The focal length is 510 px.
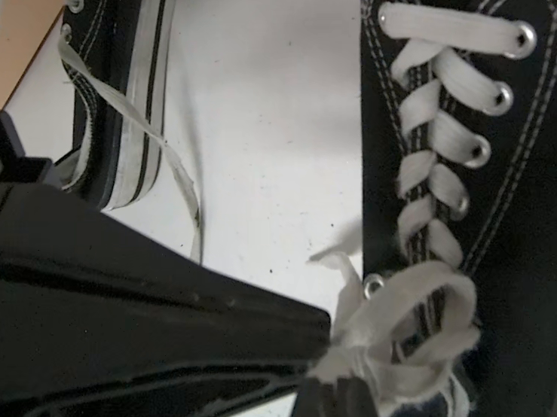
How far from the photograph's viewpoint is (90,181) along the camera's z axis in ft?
1.008

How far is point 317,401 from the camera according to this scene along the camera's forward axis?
91mm

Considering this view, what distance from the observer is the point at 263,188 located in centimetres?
25.4

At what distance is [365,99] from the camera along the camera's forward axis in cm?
16.5

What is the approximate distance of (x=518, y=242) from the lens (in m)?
0.140

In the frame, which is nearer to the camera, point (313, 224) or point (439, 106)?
point (439, 106)

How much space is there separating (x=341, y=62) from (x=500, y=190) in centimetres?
9.1

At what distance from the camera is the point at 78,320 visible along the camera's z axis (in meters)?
0.112

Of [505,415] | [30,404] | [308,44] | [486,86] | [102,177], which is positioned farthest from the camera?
[102,177]

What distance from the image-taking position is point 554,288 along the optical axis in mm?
135

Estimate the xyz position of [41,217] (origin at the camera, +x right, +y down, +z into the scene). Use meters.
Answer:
(-0.051, 0.001, 0.117)

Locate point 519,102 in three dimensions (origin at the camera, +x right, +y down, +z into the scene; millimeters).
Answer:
(67, -27, 133)

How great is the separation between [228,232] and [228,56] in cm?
8.7

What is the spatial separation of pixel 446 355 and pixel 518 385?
3.1cm

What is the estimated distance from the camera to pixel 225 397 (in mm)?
135

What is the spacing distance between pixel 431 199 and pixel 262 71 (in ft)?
0.416

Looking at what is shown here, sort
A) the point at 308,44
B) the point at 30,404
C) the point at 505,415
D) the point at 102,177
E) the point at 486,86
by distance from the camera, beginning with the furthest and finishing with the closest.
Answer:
the point at 102,177 → the point at 308,44 → the point at 505,415 → the point at 486,86 → the point at 30,404

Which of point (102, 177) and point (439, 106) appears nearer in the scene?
point (439, 106)

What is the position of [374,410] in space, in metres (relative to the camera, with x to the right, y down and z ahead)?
(0.016, 0.029, 0.087)

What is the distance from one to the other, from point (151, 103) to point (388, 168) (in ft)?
0.601

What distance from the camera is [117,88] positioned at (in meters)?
0.286

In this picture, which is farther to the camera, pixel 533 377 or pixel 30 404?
pixel 533 377

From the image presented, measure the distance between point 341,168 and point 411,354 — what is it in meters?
0.096
